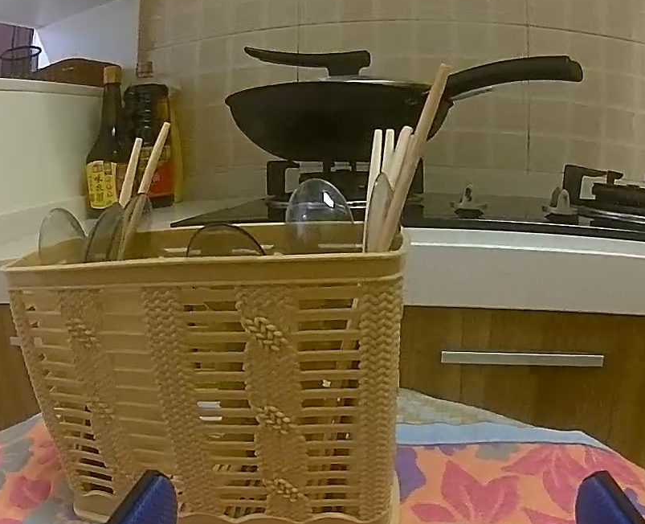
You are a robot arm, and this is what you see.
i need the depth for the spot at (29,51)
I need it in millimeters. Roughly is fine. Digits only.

814

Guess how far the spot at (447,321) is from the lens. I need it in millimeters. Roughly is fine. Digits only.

393

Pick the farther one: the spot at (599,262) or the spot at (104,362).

spot at (599,262)

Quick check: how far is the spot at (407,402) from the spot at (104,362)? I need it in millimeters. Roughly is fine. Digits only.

234

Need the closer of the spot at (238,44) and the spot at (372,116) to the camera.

spot at (372,116)

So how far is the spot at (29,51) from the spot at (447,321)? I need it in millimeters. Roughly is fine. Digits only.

958

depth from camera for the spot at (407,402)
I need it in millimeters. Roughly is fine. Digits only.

357

